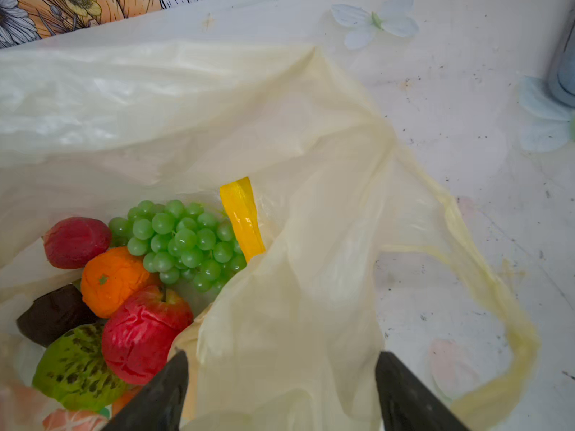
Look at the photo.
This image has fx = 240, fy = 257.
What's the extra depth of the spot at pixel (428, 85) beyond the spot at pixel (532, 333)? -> 3.5 inches
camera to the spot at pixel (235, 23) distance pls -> 15.0 inches
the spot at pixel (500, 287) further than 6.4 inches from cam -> yes
